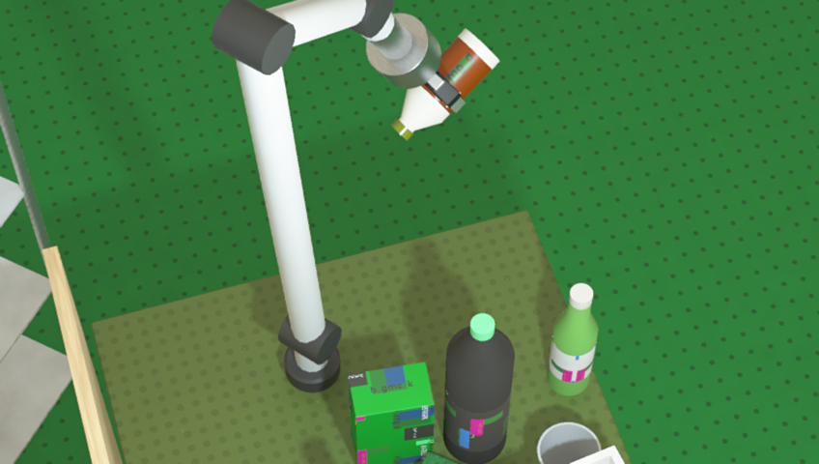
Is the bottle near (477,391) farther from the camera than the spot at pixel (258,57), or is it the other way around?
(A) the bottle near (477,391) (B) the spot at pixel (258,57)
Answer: A
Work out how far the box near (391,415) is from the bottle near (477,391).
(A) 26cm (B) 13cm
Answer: B
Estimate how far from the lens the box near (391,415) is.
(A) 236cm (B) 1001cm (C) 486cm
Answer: A
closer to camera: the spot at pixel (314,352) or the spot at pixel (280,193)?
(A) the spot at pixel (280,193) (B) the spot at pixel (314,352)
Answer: A
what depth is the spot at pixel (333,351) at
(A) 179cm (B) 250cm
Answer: B
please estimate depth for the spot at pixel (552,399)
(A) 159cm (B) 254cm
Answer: B
